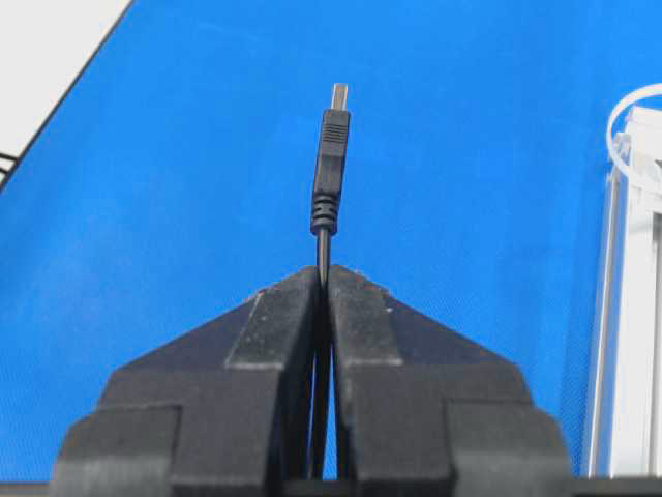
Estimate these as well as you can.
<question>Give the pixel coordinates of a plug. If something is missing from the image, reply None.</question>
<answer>(x=331, y=155)</answer>
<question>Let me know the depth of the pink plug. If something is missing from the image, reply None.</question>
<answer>None</answer>
